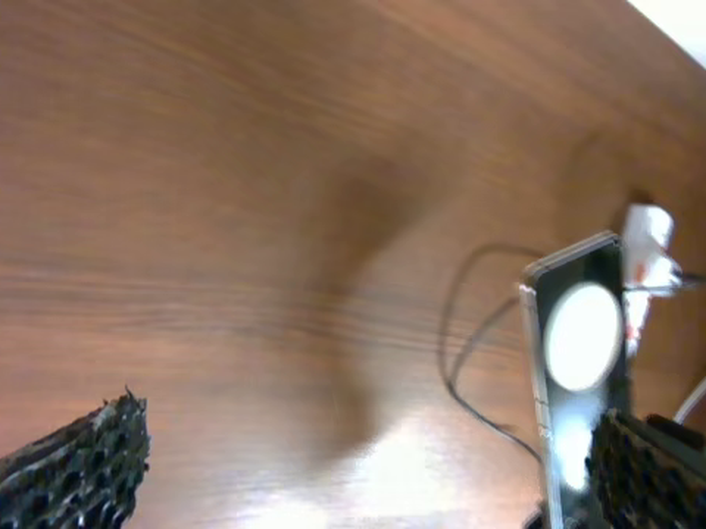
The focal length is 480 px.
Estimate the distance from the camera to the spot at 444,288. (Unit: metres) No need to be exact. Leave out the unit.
0.46
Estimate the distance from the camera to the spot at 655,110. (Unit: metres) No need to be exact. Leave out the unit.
0.58
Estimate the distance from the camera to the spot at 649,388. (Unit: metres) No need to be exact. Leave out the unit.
0.68
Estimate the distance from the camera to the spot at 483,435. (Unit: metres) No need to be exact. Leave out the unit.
0.53
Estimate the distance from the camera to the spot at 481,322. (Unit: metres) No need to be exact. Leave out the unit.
0.49
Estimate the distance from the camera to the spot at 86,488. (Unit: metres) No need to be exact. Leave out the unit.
0.08
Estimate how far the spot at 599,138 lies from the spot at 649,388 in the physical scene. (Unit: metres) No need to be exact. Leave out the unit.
0.39
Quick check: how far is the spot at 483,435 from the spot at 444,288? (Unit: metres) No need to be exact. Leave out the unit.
0.19
